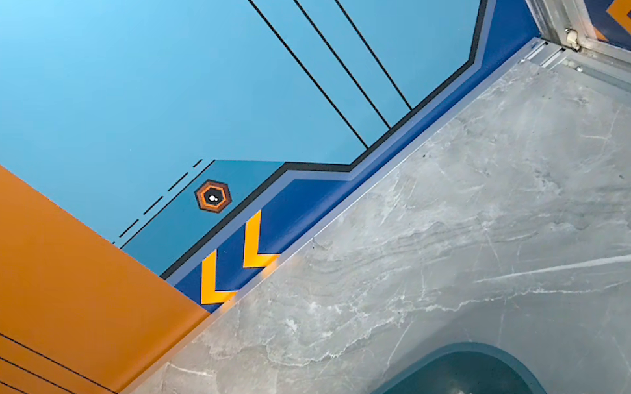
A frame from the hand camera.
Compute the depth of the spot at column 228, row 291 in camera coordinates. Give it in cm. About 63.9 cm
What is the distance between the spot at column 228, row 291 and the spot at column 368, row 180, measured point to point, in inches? About 10.1 in
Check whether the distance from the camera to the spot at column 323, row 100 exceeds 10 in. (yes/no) Yes
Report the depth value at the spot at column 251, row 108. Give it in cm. About 52.0 cm
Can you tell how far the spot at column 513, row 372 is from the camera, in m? About 0.246 m
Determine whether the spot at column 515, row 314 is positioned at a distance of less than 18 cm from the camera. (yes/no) No
